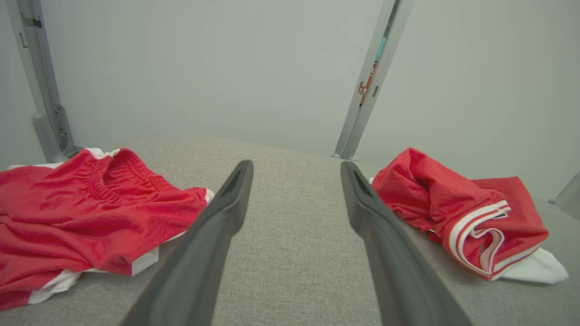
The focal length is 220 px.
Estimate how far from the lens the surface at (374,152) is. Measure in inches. 31.9 inches
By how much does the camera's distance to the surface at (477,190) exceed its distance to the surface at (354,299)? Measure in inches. 2.6 inches
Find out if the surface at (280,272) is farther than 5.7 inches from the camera yep
